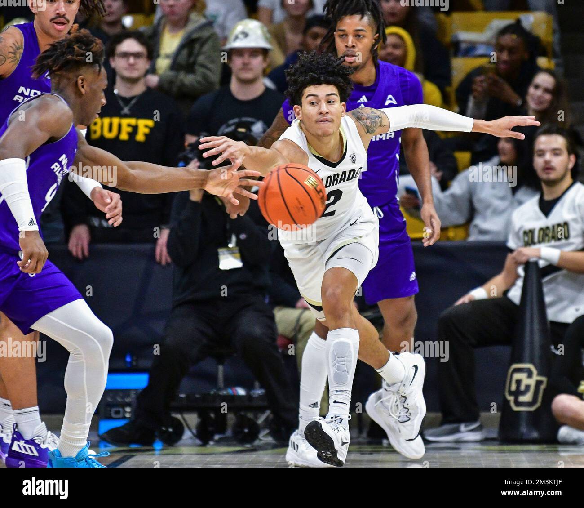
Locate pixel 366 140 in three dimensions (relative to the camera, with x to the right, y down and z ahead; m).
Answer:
(0.41, -0.62, 5.02)

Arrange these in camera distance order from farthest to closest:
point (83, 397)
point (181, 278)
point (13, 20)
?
1. point (13, 20)
2. point (181, 278)
3. point (83, 397)

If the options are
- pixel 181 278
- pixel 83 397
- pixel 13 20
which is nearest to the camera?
pixel 83 397

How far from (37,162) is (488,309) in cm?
362

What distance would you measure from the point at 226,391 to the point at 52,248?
1887mm

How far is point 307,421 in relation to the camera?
5309 millimetres

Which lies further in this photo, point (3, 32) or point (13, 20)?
point (13, 20)

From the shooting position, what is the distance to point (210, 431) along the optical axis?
21.2 feet

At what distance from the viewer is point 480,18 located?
934cm

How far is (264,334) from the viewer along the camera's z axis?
631 cm

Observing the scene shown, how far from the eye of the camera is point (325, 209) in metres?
4.89

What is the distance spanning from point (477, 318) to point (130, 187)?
9.81 feet

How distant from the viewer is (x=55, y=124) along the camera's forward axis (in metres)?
4.46

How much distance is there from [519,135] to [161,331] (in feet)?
10.6

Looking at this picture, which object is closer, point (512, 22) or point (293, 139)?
point (293, 139)

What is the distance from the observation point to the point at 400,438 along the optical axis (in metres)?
5.57

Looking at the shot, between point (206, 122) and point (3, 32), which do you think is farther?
point (206, 122)

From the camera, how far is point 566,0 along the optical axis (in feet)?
33.8

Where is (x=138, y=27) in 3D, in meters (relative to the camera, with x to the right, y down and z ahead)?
(-1.60, -2.36, 9.59)

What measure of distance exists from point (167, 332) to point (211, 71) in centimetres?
283

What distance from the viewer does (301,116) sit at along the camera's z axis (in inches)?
194

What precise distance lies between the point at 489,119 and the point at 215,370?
3.28 meters

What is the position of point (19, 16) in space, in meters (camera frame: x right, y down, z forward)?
(-2.71, -2.37, 9.19)
